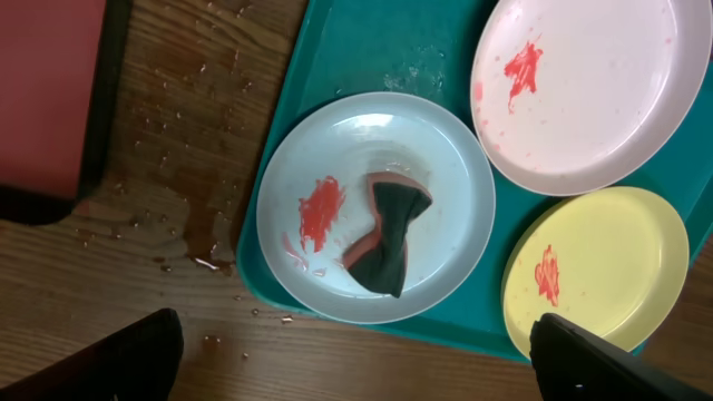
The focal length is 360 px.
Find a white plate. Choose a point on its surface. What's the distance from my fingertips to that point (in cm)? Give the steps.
Where the fingertips would meet: at (354, 329), depth ≈ 9.5 cm
White plate: at (377, 131), depth ≈ 27.8 cm
Forward = object depth - fingertip depth = 27.8 - 9.5 = 18.3 cm
Right of the fingertips ≈ 1.6 cm
Down from the fingertips ≈ -8.7 cm
Distance = √(forward² + right² + down²) = √(18.3² + 1.6² + (-8.7)²) = 20.3 cm
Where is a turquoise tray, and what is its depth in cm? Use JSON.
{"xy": [370, 40], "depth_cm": 26.1}
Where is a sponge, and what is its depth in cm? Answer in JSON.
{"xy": [399, 199], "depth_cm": 26.6}
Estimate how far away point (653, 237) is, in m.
0.348
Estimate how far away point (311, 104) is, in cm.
26.6
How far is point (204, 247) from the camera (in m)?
0.286
